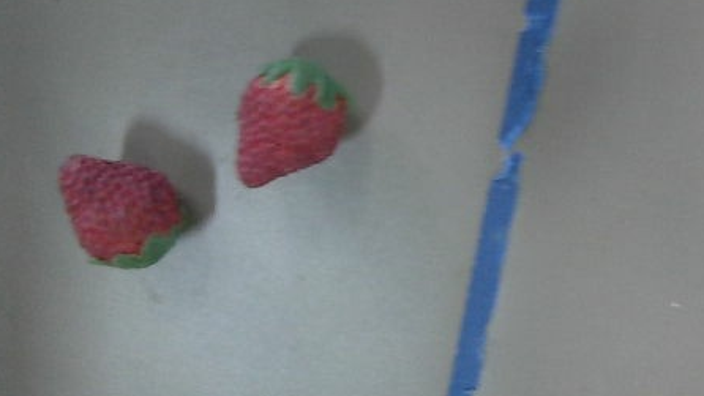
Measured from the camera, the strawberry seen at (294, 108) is 20.3 centimetres away.
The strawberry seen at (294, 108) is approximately 3.1 centimetres in width.
